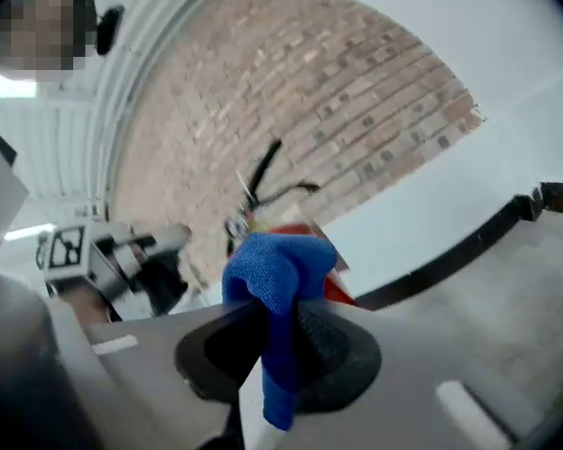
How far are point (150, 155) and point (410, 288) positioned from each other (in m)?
1.689

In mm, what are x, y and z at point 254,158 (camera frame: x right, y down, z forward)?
(-107, -261, 570)

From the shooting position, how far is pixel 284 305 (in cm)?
9.4

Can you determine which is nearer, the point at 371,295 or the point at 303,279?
the point at 303,279

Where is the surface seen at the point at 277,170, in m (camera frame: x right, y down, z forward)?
(-0.013, -0.202, 0.542)

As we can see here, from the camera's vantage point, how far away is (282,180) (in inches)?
21.42

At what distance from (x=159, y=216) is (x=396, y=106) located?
1485mm

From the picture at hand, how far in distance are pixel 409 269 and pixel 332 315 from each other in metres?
0.482

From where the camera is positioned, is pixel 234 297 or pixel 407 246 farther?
pixel 407 246

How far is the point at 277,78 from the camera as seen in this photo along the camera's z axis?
455 mm

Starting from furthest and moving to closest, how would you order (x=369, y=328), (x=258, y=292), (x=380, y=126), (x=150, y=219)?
(x=150, y=219) > (x=380, y=126) > (x=258, y=292) > (x=369, y=328)

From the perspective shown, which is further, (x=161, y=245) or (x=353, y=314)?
(x=161, y=245)

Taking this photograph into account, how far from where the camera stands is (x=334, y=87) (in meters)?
0.392

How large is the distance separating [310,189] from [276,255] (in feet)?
1.449

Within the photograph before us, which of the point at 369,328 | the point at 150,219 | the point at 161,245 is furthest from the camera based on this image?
the point at 150,219

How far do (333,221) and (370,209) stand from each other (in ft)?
0.403

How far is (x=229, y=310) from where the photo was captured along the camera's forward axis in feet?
0.254

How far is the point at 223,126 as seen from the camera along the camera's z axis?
0.598m

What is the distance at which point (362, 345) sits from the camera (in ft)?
0.153

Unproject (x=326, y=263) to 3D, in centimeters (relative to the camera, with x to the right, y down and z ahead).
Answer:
(3.3, 2.9, 11.0)

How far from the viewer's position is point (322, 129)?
446 mm

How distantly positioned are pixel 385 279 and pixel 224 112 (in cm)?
92.4

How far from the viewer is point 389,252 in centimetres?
40.8
